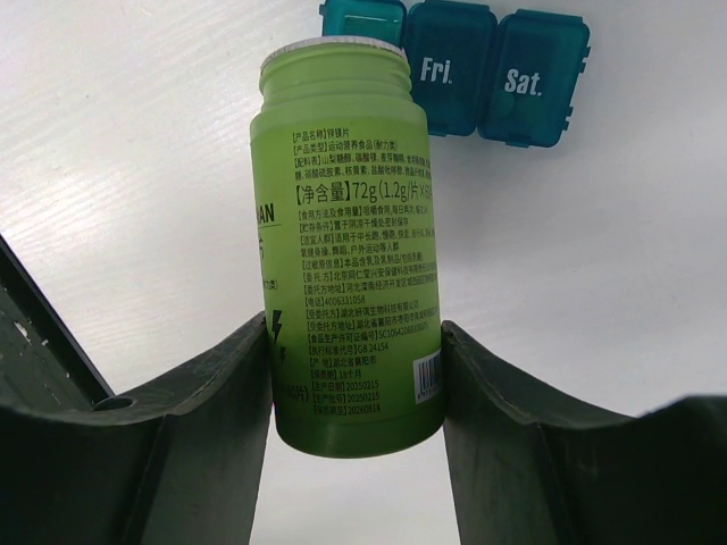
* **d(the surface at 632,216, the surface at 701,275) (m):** 0.04
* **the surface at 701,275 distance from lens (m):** 0.19
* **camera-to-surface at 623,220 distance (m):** 0.18
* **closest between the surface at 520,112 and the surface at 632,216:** surface at 520,112
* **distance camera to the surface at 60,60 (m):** 0.18
